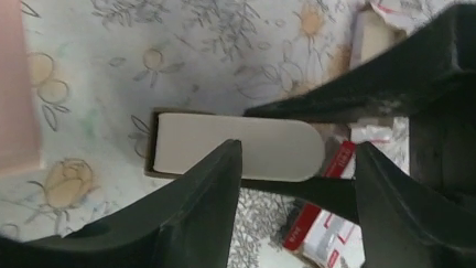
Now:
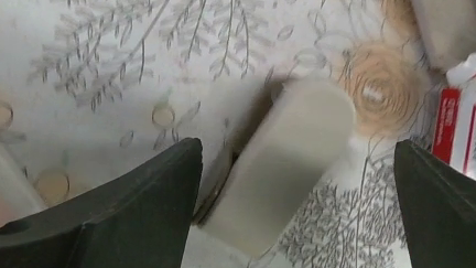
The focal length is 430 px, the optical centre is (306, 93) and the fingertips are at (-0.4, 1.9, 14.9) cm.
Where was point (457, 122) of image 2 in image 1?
[347, 167]
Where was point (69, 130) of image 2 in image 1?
[76, 29]
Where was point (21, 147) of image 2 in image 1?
[32, 20]
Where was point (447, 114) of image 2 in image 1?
[342, 158]
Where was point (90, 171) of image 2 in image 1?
[76, 71]
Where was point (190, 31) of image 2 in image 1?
[202, 6]
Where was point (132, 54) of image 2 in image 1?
out of view
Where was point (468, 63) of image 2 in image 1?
[365, 130]
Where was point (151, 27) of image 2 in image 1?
out of view
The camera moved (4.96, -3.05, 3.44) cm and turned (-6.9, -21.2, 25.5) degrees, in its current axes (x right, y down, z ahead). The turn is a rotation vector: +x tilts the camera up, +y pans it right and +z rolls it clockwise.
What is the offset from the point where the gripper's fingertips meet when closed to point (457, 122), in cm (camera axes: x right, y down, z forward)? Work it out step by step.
In image 1: (347, 167)
Lens distortion: small
With the camera's turn undone = (347, 167) rotated by (6.9, 21.2, -25.5) degrees = (536, 56)
Parallax in x = 536 - 457 = 79 px
Pixels from centre = 536 - 306 = 230 px
Depth = (focal length * move right - pixels from centre * move ahead) / parallax = (430 * 4.96 - 230 * 3.44) / 79 = (2132.8 - 791.2) / 79 = 1341.6 / 79 = 17.0 cm
Right of the camera = (x - centre x) * depth / focal length = (457 - 306) * 17.0 / 430 = 6.0 cm
Down from the camera = (y - centre y) * depth / focal length = (122 - 93) * 17.0 / 430 = 1.1 cm
From the fingertips = (right, down, depth) - fingertips = (6.0, 1.1, 17.0) - (-0.4, 1.9, 14.9) = (6.4, -0.8, 2.1) cm
If I closed now, would that point be between the fingertips? no
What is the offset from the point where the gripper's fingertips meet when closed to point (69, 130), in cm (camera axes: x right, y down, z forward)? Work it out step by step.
In image 1: (76, 29)
Lens distortion: small
With the camera's turn undone = (76, 29) rotated by (6.9, 21.2, -25.5) degrees = (233, 49)
Parallax in x = 233 - 69 = 164 px
Pixels from centre = 233 - 306 = -73 px
Depth = (focal length * move right - pixels from centre * move ahead) / parallax = (430 * 4.96 - (-73) * 3.44) / 164 = (2132.8 - (-251.12)) / 164 = 2383.92 / 164 = 14.5 cm
Right of the camera = (x - centre x) * depth / focal length = (69 - 306) * 14.5 / 430 = -8.0 cm
Down from the camera = (y - centre y) * depth / focal length = (130 - 93) * 14.5 / 430 = 1.2 cm
From the fingertips = (right, down, depth) - fingertips = (-8.0, 1.2, 14.5) - (-0.4, 1.9, 14.9) = (-7.6, -0.7, -0.4) cm
If I closed now, would that point be between the fingertips? no
